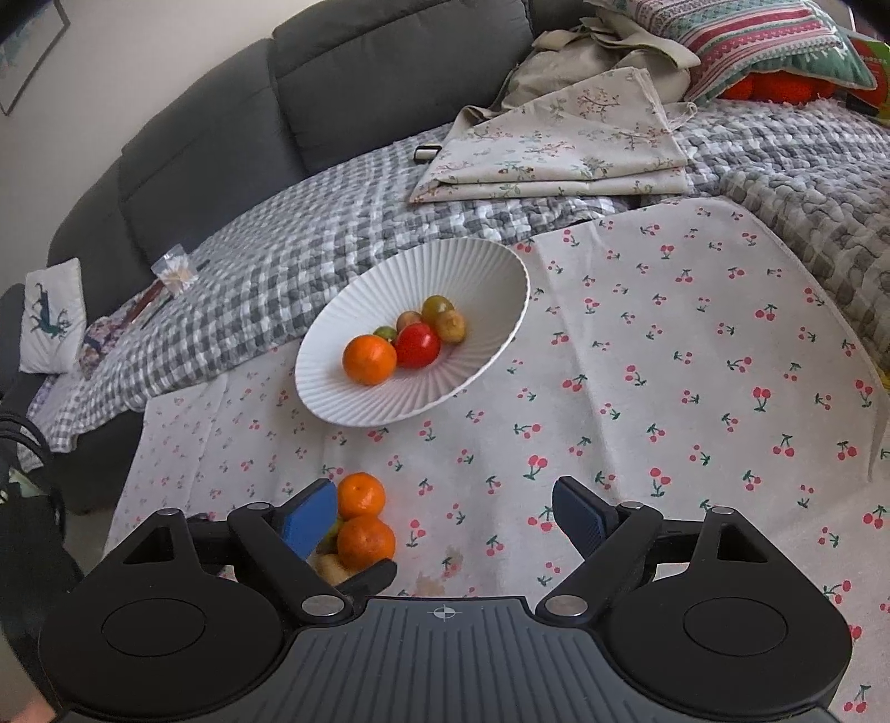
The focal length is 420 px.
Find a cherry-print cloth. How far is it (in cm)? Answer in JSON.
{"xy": [667, 362], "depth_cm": 25.7}
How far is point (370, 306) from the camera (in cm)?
40.4
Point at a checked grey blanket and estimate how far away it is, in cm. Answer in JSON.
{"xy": [290, 277], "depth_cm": 45.9}
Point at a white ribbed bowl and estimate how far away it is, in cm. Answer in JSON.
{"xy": [445, 273], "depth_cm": 38.9}
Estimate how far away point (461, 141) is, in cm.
51.4
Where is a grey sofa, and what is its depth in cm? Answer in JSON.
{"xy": [362, 83], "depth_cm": 68.3}
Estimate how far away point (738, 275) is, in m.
0.253
